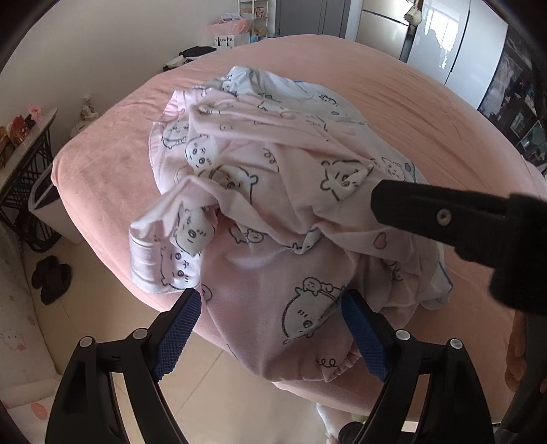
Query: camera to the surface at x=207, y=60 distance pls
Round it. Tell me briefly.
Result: About 0.38m.
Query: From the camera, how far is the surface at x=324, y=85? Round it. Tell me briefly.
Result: 0.32m or so.
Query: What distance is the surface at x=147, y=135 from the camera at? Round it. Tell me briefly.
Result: Roughly 0.22m from the viewpoint.
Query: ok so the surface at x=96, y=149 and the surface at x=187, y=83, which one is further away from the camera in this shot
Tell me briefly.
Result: The surface at x=187, y=83, I'd say.
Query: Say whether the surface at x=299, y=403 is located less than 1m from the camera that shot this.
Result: Yes
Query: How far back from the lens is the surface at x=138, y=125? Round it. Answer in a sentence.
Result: The depth is 0.23m.
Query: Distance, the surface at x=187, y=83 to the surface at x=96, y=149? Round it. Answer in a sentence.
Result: They're about 0.20m apart.
